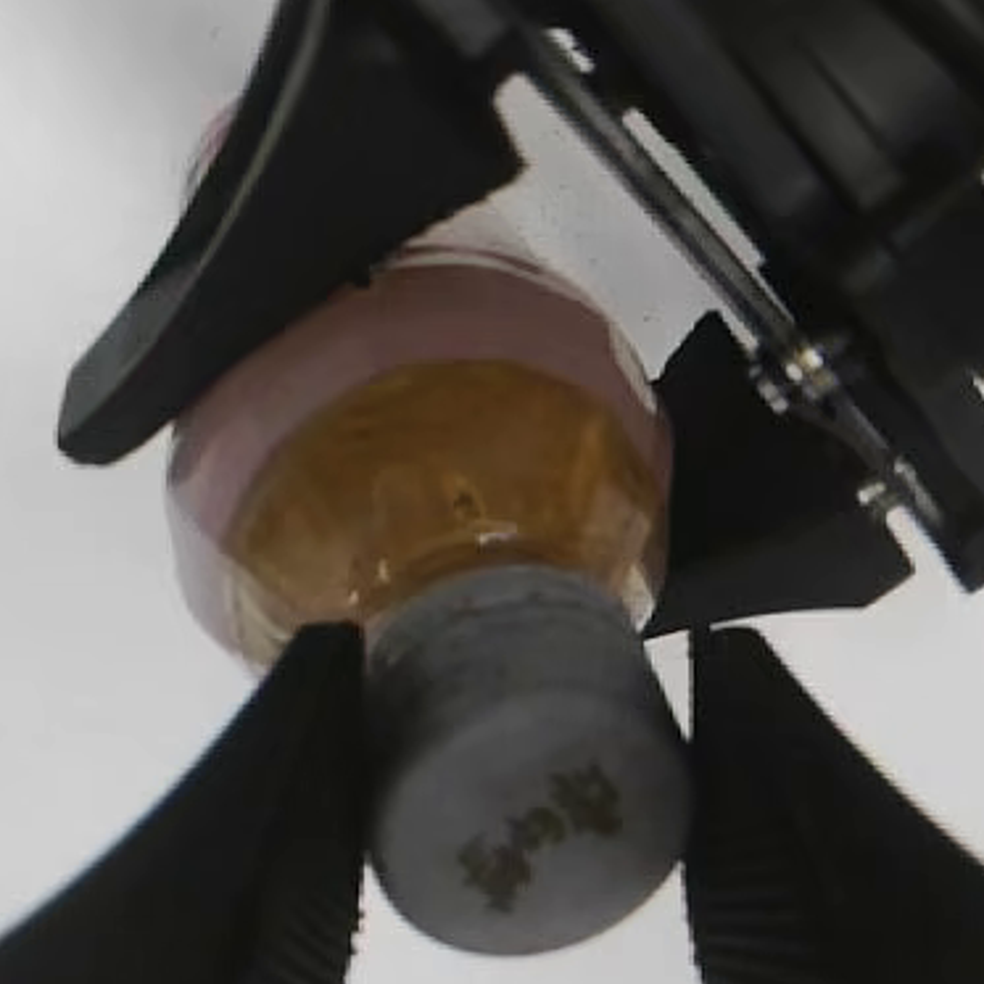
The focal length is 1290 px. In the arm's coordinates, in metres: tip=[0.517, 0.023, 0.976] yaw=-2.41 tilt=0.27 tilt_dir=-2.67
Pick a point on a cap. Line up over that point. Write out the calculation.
Cap: at (523, 787)
Spot straight below the gripper: (532, 734)
Error right in the image ≈ -0.005 m
Error up in the image ≈ 0.007 m (measured parallel to the ground, though from here the point appears below the landing spot)
Image right, in the arm's axes = (cos(yaw), sin(yaw)) = (cos(-2.41), sin(-2.41)) = (-0.744, -0.668)
Image up, in the arm's axes = (-sin(yaw), cos(yaw)) = (0.668, -0.744)
Move = error right * image right + error up * image up = -0.005 * (-0.744, -0.668) + 0.007 * (0.668, -0.744) = (0.008, -0.002) m
Target = tip + move = (0.517, 0.023) + (0.008, -0.002) = (0.525, 0.021) m
Length of the move = sqrt(0.008^2 + (-0.002)^2) = 0.008 m
Lined up to begin with (within 0.02 m)? 0.008 < 0.02, so yes
